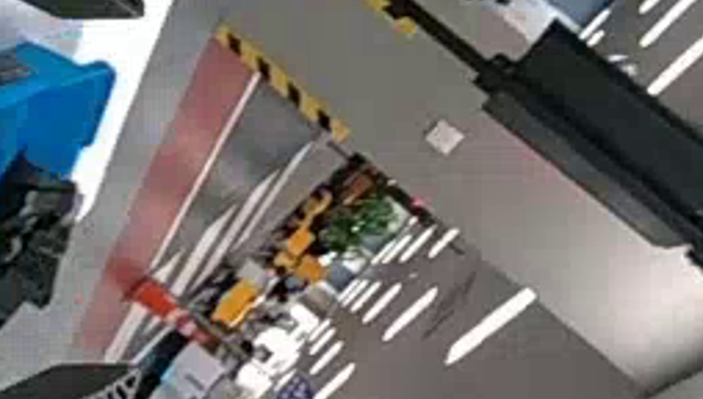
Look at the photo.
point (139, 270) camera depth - 4649 millimeters
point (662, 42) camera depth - 6714 millimeters
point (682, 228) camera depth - 1616 millimeters
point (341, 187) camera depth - 10528 millimeters
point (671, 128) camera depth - 1631 millimeters
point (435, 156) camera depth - 2656 millimeters
